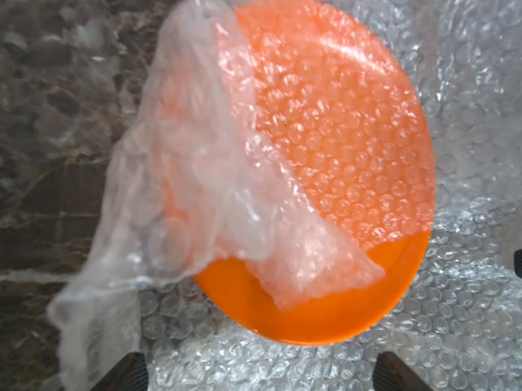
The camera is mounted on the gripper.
**Question:** sideways move needed to align with the orange plate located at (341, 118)? (Unit: centimeters)
**Answer:** It's 4.2 cm to the right.

**Question:** To aim straight at the orange plate, how far up or down in the gripper's own frame should the gripper travel? (Unit: centimeters)
**Answer:** Shift 6.6 cm up to line up.

**Question:** gripper pushed 4 cm where it points... still short of the orange plate? Yes or no?
**Answer:** Yes.

